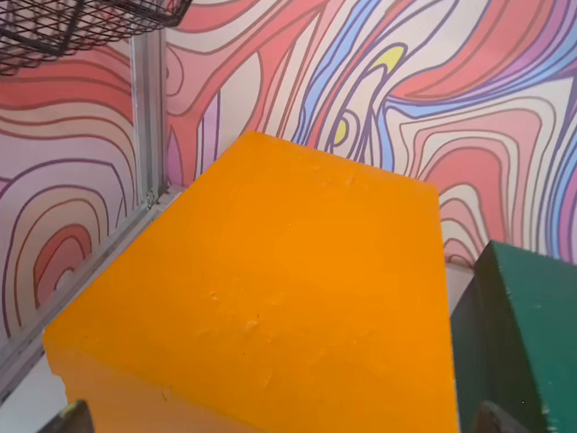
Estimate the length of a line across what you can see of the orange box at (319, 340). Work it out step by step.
Real span ≈ 24.6 cm
Edge pixels: (129, 247), (456, 407)
Apparent span = sqrt((456 - 129)^2 + (407 - 247)^2) = 364 px
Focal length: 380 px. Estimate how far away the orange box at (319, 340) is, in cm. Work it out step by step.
Distance from the camera = focal length * real span / apparent span = 380 * 24.6 / 364 = 25.7 cm
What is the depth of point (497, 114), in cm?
46.6
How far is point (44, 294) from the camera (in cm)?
43.5
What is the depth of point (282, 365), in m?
0.23
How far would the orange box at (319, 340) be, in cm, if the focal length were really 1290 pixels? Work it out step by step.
Distance from the camera = focal length * real span / apparent span = 1290 * 24.6 / 364 = 87.2 cm
